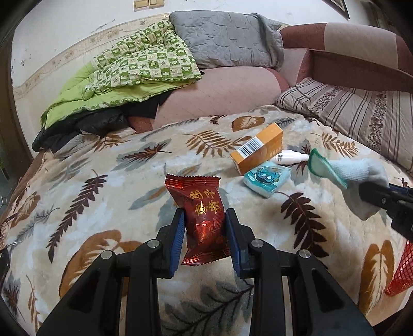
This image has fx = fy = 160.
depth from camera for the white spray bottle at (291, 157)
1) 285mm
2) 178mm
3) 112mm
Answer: 1
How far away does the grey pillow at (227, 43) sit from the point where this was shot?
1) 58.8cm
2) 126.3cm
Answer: 1
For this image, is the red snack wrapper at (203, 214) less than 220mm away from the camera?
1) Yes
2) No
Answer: 1
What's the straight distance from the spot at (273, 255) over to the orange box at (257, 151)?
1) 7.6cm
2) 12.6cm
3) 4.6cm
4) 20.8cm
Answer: 4
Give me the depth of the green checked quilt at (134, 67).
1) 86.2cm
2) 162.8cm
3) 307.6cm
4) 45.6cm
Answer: 4
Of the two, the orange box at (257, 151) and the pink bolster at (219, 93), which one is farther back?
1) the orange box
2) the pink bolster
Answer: 2
